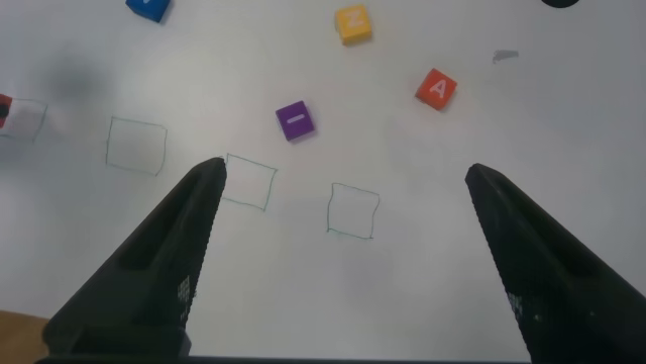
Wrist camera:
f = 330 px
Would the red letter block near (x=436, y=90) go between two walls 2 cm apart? No
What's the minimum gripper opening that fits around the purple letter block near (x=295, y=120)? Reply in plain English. The purple letter block near (x=295, y=120): about 3.0 cm.
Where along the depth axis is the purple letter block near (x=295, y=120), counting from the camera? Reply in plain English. Estimated at 32.1 cm.
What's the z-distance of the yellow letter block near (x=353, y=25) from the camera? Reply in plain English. About 32.7 cm.
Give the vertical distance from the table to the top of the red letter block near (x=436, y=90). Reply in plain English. It reaches 1.6 cm.
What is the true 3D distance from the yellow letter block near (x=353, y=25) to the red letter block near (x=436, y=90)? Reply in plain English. roughly 10.5 cm
